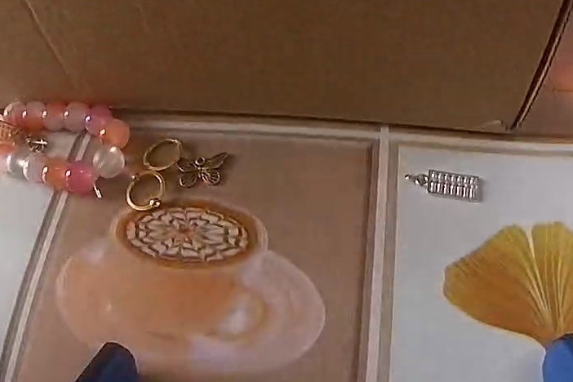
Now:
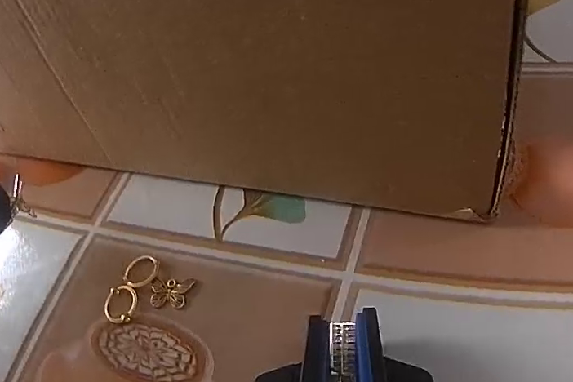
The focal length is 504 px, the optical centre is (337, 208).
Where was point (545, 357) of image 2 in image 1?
out of view
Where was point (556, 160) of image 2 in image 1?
hidden
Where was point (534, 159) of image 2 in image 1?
hidden
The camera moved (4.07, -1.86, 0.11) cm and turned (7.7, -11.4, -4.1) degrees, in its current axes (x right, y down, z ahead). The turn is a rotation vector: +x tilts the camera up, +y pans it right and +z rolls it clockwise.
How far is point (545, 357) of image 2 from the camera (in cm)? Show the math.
In image 1: out of view, so can't triangulate
Estimated depth ≈ 11.5 cm
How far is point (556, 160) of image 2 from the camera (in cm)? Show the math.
In image 1: hidden, so can't triangulate
Estimated depth ≈ 15.1 cm
